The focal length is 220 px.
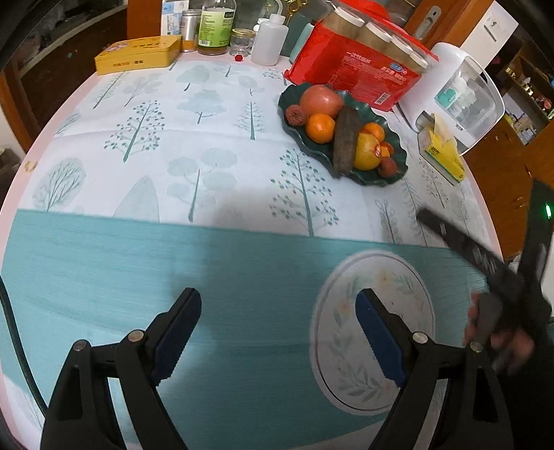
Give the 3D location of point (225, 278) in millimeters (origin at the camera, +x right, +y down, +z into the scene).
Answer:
(-47, 49, 195)

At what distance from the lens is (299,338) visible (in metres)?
0.189

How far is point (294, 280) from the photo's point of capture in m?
0.213

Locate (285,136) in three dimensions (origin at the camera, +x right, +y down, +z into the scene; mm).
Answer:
(12, -127, 300)

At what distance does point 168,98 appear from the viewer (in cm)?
27.9

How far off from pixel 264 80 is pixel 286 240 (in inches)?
13.13

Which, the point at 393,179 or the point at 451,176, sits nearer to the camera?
the point at 393,179

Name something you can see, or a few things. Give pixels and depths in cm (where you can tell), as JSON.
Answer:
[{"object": "yellow tissue pack", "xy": [443, 154], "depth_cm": 38.5}, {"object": "long brown fruit", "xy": [345, 140], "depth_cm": 25.0}, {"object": "squeeze bottle", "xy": [268, 39]}, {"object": "red apple", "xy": [320, 101], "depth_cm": 28.9}, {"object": "dark green scalloped plate", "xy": [396, 147], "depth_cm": 35.8}, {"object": "yellow tin", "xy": [137, 55]}]

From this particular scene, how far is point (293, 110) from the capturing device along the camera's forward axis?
0.273 m

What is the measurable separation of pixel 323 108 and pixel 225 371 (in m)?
0.349

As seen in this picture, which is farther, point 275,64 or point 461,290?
point 275,64

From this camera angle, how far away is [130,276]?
168 mm

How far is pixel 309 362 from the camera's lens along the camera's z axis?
0.180 meters

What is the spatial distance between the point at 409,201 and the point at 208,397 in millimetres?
388

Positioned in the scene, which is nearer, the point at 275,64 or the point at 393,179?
the point at 393,179

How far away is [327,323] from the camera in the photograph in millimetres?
202

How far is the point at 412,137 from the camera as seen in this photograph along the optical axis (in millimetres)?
453

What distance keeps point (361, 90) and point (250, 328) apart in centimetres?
48.5
